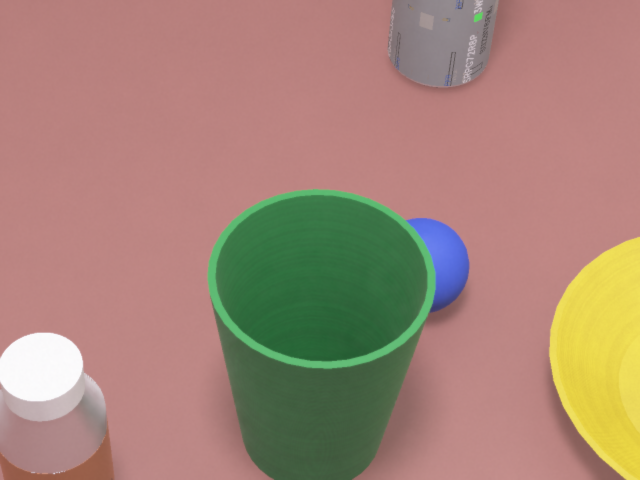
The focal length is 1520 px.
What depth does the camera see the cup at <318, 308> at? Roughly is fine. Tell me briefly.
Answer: 64 cm.
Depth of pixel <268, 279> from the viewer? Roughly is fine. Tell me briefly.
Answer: Looks like 61 cm.
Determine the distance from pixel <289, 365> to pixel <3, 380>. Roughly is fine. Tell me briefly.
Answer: Close to 10 cm.
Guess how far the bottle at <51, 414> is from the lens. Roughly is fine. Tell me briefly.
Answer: The depth is 55 cm.
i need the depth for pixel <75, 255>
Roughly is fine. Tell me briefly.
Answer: I'd say 70 cm.
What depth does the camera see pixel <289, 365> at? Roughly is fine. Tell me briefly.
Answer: That's 54 cm.
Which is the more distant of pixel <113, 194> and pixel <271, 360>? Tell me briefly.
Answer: Pixel <113, 194> is farther.
